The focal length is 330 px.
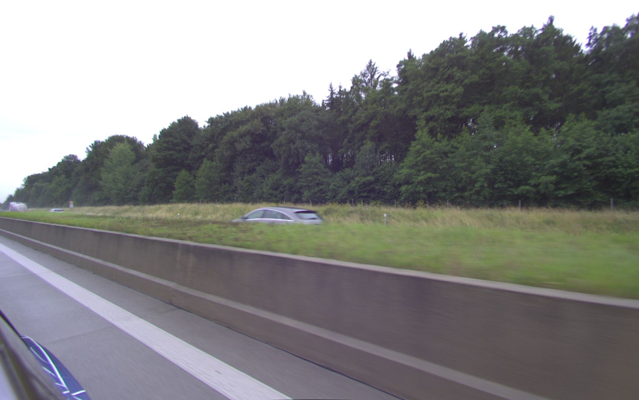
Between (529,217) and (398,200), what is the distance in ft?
58.0

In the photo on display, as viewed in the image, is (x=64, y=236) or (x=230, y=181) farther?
(x=230, y=181)

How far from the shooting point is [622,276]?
2086 mm

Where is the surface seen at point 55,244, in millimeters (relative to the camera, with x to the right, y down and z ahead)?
(-7633, 1309, 9798)

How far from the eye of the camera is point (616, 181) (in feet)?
87.9

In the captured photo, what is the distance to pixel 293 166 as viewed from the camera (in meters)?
57.2

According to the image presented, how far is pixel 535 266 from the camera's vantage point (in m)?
2.58

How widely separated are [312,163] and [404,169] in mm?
14354

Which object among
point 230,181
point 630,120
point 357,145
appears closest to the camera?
point 630,120

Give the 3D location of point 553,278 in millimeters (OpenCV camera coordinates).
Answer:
(1604, 520, 2228)

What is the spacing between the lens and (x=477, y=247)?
3803 millimetres

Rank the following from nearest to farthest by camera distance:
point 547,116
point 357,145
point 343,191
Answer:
1. point 547,116
2. point 343,191
3. point 357,145

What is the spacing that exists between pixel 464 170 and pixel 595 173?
11252 millimetres

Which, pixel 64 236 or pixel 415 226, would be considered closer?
pixel 415 226

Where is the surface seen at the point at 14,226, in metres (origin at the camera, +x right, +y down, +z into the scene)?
(-13.57, 1.23, 15.02)

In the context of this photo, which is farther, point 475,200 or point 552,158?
point 475,200

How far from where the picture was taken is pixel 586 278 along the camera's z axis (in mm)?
2130

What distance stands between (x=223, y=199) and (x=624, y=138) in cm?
6059

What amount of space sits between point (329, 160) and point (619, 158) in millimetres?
40311

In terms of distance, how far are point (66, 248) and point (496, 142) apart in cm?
3480

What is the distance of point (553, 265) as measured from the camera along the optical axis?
255cm

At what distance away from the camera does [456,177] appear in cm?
3449

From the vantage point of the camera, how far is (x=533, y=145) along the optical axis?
29081 millimetres
